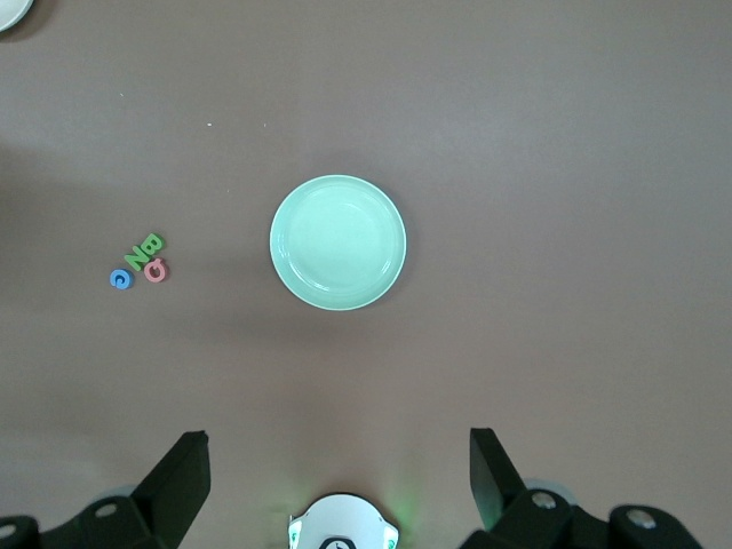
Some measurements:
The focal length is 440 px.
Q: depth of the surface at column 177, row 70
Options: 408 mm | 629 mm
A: 629 mm
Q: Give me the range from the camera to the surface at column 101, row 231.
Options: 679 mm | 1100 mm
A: 679 mm
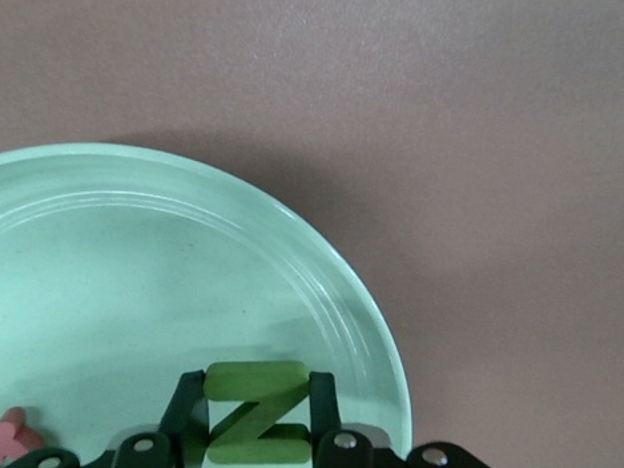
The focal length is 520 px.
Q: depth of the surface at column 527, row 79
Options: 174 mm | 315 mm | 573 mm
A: 174 mm
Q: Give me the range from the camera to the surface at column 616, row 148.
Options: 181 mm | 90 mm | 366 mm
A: 181 mm
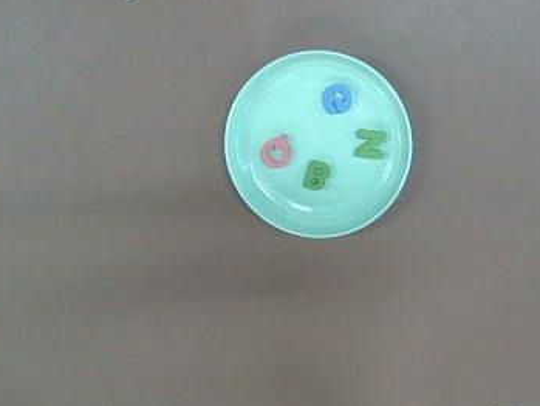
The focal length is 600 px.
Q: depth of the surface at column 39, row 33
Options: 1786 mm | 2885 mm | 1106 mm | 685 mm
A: 685 mm
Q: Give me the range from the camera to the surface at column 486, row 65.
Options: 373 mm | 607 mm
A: 607 mm
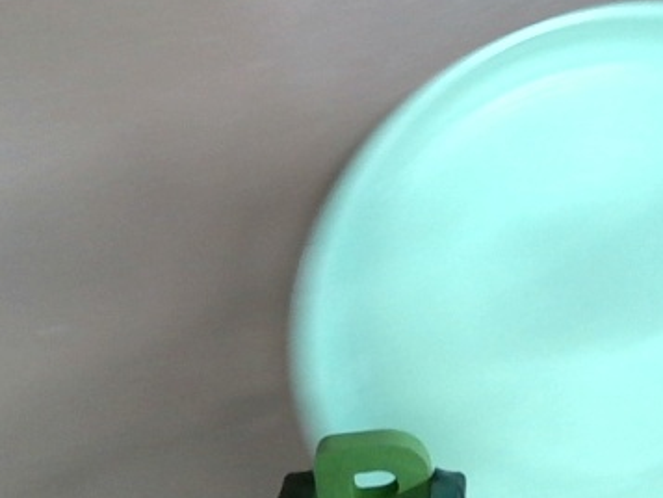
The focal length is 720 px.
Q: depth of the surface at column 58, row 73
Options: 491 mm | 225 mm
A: 225 mm
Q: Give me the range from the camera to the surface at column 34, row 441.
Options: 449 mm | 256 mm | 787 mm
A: 256 mm
